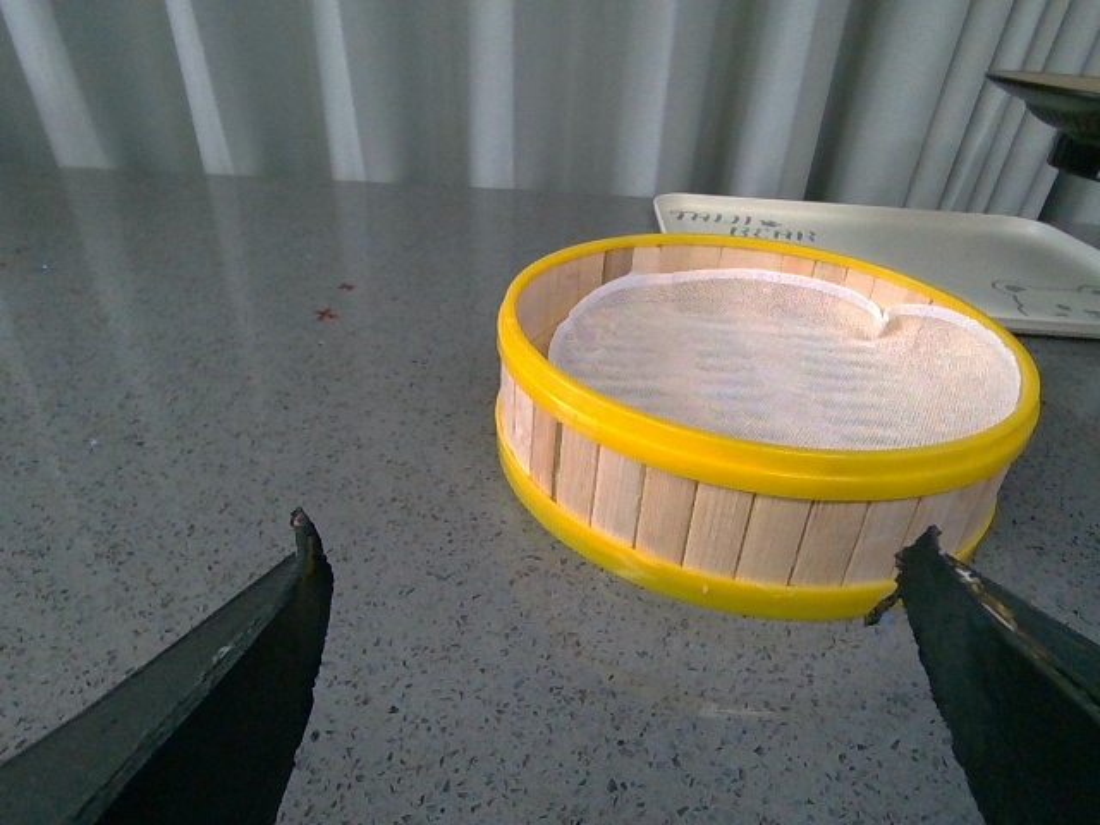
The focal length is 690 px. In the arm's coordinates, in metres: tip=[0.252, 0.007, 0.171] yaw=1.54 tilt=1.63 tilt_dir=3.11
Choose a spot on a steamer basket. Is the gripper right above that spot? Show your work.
Steamer basket: pixel (712, 519)
Where the gripper would land: below the picture
Error right in the picture ≈ 0.045 m
Error up in the picture ≈ 0.099 m
Picture right, in the arm's axes = (cos(yaw), sin(yaw)) = (cos(1.54), sin(1.54)) = (0.031, 1.000)
Picture up, in the arm's axes = (-sin(yaw), cos(yaw)) = (-1.000, 0.031)
Move = error right × picture right + error up × picture up = 0.045 × (0.031, 1.000) + 0.099 × (-1.000, 0.031) = (-0.098, 0.048) m
Target = tip + move = (0.252, 0.007) + (-0.098, 0.048) = (0.154, 0.055) m
Length of the move = √((-0.098)² + 0.048²) = 0.109 m
Lined up (within 0.02 m)? 0.109 ≥ 0.02, so no
